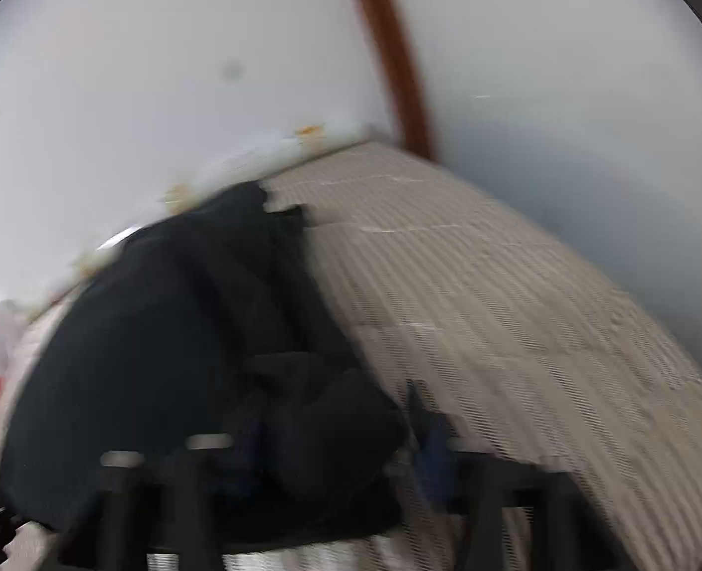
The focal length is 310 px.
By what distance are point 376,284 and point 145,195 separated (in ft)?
1.639

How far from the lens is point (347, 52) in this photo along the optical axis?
43.4 centimetres

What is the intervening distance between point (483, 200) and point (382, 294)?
0.461 ft

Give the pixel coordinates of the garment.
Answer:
(196, 346)

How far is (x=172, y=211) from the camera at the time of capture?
441 mm

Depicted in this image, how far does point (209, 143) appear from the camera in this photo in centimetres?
45.1

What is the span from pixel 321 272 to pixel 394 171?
0.604ft

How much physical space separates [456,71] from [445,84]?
0.140 feet

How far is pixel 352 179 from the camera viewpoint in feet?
1.150

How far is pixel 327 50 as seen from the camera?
42.3 cm

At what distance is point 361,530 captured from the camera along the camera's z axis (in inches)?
3.29

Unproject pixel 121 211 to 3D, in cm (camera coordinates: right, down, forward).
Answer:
(-43.6, -15.1, 44.9)

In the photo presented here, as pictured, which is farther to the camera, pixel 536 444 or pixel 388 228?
pixel 388 228

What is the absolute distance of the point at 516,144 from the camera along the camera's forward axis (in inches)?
12.88

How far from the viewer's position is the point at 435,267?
19.7cm

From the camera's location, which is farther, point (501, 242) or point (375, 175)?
point (375, 175)

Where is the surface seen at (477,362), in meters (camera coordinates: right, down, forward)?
(0.063, 0.037, 0.137)

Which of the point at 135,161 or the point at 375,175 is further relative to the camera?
the point at 135,161
